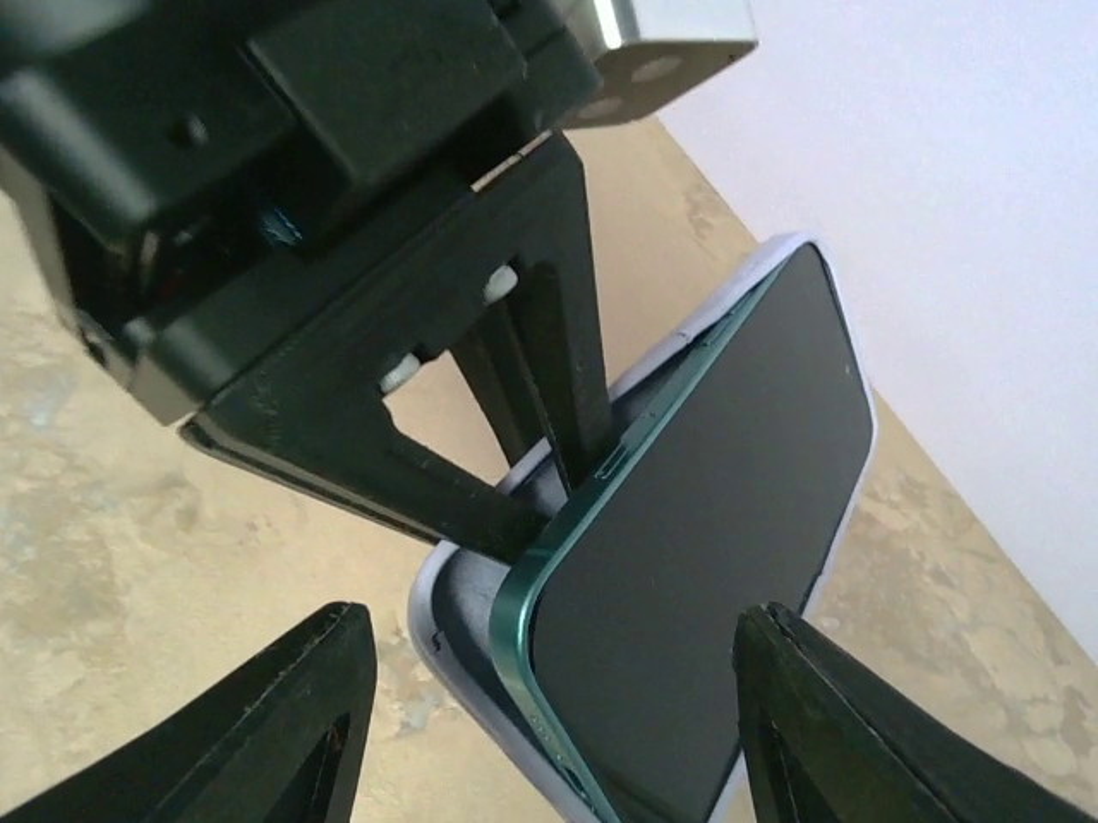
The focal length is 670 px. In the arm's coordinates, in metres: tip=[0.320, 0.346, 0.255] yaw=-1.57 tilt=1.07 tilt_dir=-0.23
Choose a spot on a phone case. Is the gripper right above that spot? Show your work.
Phone case: pixel (458, 582)
Where the gripper would land: (550, 643)
Gap right in the image ≈ -0.011 m
Gap up in the image ≈ 0.012 m
Image right, in the arm's axes = (cos(yaw), sin(yaw)) = (cos(-1.57), sin(-1.57)) = (0.001, -1.000)
Image up, in the arm's axes = (-sin(yaw), cos(yaw)) = (1.000, 0.001)
Move = gap right × image right + gap up × image up = -0.011 × (0.001, -1.000) + 0.012 × (1.000, 0.001) = (0.012, 0.011) m
New position = tip + move = (0.320, 0.346) + (0.012, 0.011) = (0.332, 0.357) m
Length of the move = √(0.012² + 0.011²) = 0.016 m
Lined up (within 0.02 m)? 0.016 < 0.02, so yes
